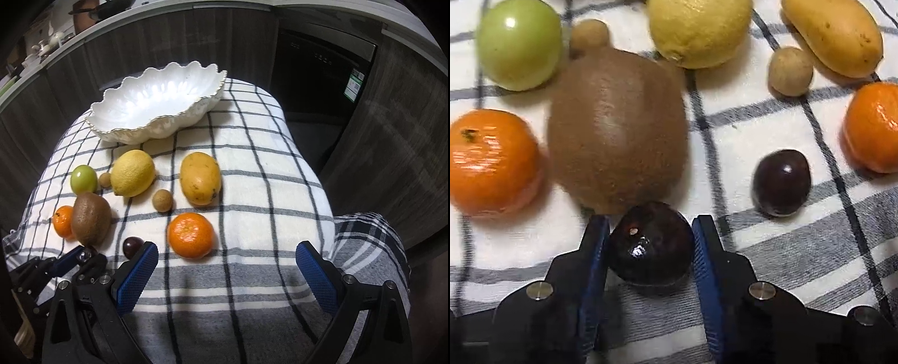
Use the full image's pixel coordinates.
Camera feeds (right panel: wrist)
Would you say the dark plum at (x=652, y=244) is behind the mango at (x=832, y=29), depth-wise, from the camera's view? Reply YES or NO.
NO
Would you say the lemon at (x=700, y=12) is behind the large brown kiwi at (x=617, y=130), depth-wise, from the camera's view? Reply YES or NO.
YES
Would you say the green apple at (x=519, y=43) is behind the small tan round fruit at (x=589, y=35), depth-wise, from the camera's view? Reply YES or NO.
NO
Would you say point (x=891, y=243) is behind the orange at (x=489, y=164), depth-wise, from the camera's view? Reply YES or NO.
YES
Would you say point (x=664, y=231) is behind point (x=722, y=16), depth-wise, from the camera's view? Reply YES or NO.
NO
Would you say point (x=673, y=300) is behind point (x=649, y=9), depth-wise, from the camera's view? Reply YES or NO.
NO
